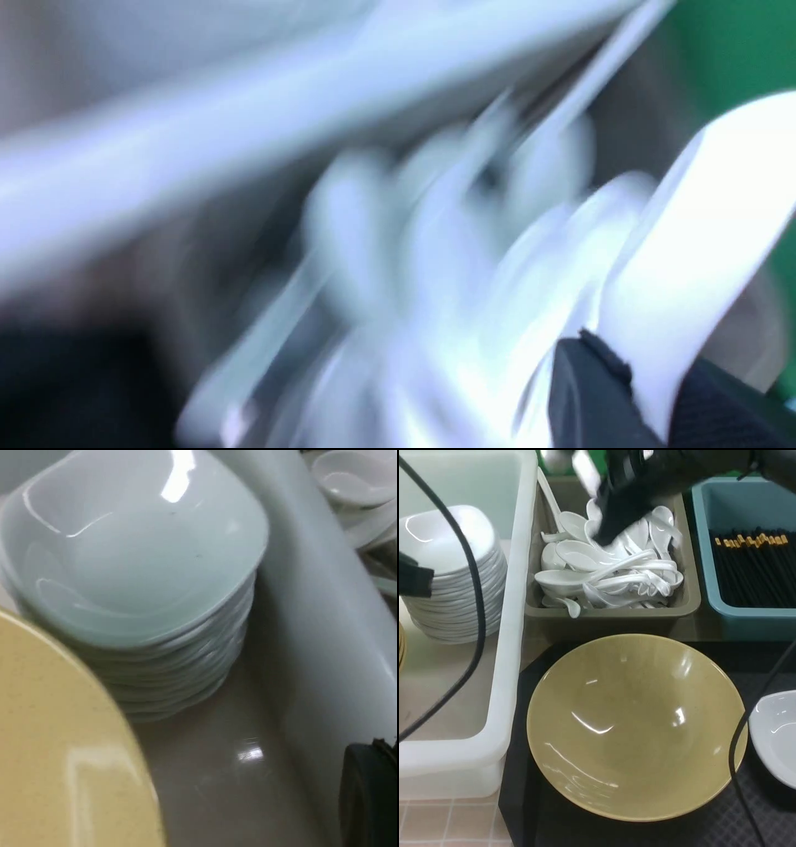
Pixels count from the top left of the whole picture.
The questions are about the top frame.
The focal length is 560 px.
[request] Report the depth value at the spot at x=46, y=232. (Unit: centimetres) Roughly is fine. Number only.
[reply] 15
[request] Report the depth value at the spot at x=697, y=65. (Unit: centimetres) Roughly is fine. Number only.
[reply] 32
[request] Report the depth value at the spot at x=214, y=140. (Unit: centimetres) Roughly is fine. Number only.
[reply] 17
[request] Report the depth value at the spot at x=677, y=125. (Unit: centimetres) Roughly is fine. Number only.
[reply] 33
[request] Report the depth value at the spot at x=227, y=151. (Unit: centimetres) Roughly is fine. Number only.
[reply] 17
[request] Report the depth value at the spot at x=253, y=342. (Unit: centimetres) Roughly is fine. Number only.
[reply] 21
